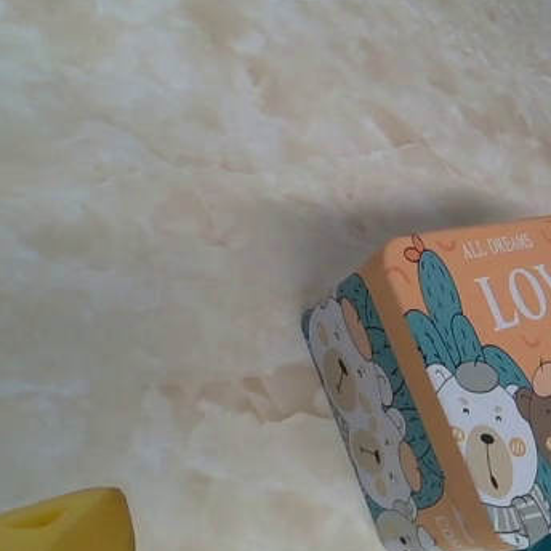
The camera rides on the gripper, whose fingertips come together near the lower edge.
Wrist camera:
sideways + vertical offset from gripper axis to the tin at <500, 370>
5.5 centimetres right / 6.9 centimetres down.
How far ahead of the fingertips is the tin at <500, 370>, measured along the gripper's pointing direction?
About 15.0 centimetres.
